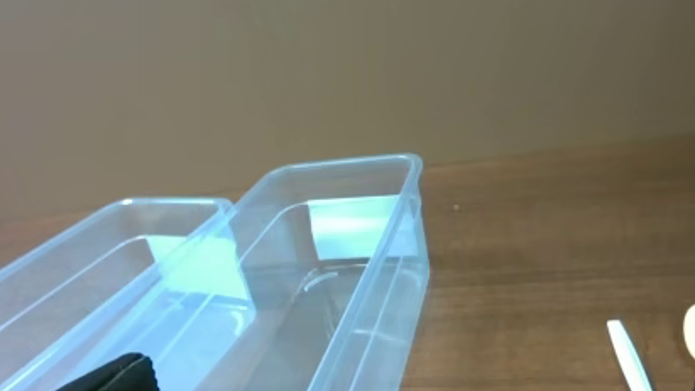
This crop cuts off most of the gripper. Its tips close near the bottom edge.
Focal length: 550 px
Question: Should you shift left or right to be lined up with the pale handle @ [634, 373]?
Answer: right

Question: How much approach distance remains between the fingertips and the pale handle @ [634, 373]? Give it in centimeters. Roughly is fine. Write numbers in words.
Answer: seventeen centimetres

